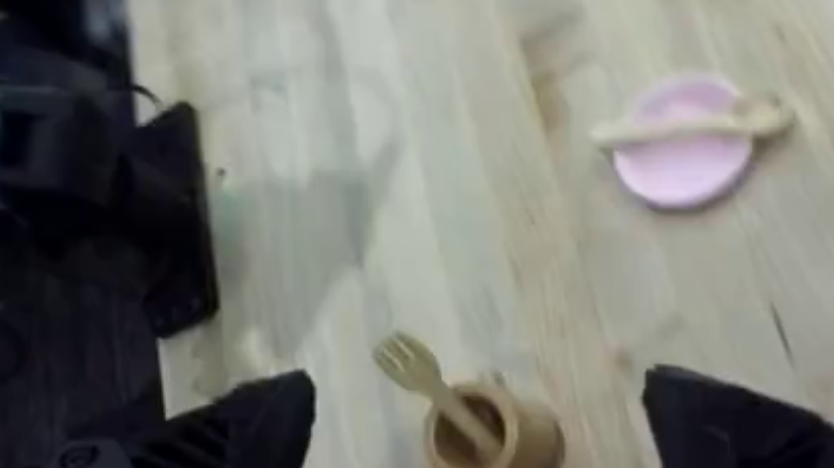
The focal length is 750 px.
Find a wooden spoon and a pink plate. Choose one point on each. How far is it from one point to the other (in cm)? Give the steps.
Wooden spoon: at (759, 119), depth ~ 40.5 cm
Pink plate: at (685, 170), depth ~ 42.8 cm
Gap in the image plane ~ 4.0 cm
Depth gap = 42.8 - 40.5 = 2.3 cm
Straight-line distance = sqrt(gap in the image plane**2 + depth gap**2) = sqrt(4.0**2 + 2.3**2) = 4.6 cm
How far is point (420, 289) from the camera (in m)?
0.50
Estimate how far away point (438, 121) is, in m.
0.52
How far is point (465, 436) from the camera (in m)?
0.43
